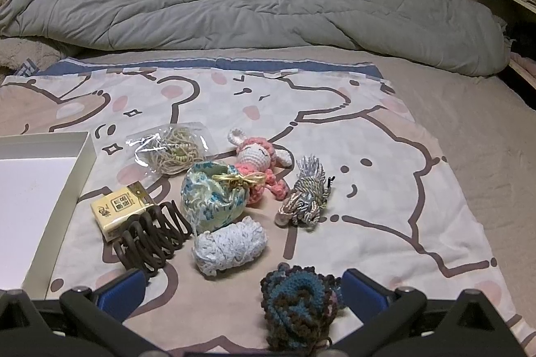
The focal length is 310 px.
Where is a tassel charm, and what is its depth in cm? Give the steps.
Pixel: (305, 199)
Opposite edges: (291, 188), (326, 204)
Apparent size = sqrt((326 - 291)^2 + (204 - 188)^2) = 38 px
Physical size ≈ 4.9 cm
Depth = focal length * physical size / apparent size = 310 * 4.9 / 38 = 40.0 cm
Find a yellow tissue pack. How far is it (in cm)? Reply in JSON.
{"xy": [119, 213], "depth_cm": 34.0}
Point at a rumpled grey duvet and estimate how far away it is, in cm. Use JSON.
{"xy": [239, 2], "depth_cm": 74.6}
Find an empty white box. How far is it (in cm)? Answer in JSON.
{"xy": [5, 199], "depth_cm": 37.1}
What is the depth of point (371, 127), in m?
0.511
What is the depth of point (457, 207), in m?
0.389
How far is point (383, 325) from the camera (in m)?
0.067
